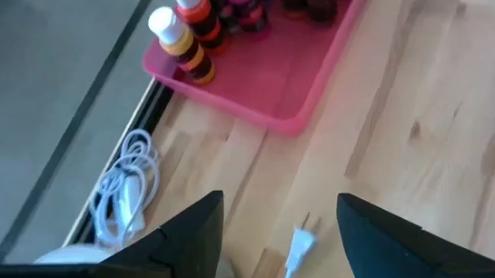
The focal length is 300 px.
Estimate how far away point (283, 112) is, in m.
0.33
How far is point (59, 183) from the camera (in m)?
1.46
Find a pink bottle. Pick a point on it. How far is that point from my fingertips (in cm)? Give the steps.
Where the fingertips would meet: pixel (281, 204), depth ≈ 11.0 cm
Pink bottle: pixel (248, 5), depth ≈ 30.9 cm
Ahead = object depth − fingertip depth = 30.9 − 11.0 = 19.9 cm
Right of the fingertips ≈ -1.6 cm
Down from the fingertips ≈ -17.4 cm
Distance = √(ahead² + right² + down²) = √(19.9² + (-1.6)² + (-17.4)²) = 26.5 cm
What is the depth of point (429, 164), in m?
0.28
